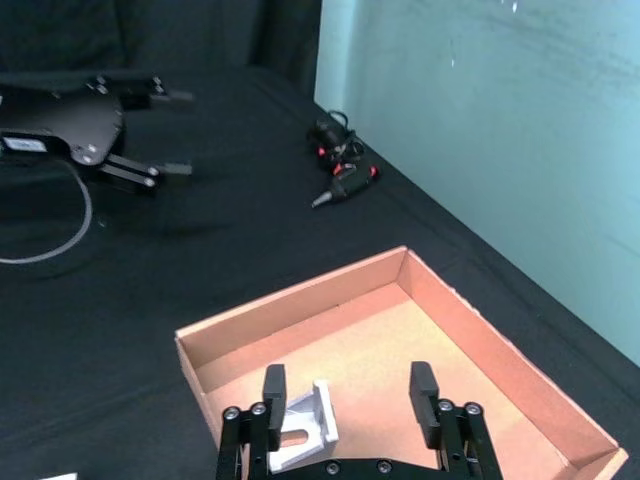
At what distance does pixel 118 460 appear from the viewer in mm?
226

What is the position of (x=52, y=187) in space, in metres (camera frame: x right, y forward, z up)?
(-0.271, 0.397, 0.054)

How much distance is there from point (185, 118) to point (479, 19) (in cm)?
52.5

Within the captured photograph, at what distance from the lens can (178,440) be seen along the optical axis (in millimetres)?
238

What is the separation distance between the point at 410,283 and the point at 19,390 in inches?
11.65

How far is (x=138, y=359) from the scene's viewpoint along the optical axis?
0.27m

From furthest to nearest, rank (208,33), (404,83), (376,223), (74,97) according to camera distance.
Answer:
(404,83) > (208,33) > (376,223) > (74,97)

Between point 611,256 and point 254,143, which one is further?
point 611,256

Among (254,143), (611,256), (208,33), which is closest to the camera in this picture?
(254,143)

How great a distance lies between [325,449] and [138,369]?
0.458ft

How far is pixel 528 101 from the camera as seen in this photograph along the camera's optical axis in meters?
0.64

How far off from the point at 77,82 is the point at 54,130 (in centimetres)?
41.2

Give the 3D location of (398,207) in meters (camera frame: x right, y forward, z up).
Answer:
(0.093, 0.462, 0.039)

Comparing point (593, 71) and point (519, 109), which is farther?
point (519, 109)

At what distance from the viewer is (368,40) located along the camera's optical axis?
36.68 inches

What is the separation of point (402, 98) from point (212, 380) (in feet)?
2.56

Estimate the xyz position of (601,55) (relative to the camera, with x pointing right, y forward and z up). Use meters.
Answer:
(0.386, 0.533, 0.253)

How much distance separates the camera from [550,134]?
61.6 centimetres

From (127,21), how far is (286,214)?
532mm

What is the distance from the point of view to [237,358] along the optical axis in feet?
0.93

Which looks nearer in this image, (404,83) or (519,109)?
(519,109)

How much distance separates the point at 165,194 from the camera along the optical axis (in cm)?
41.6

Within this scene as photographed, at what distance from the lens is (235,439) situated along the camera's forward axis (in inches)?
5.00
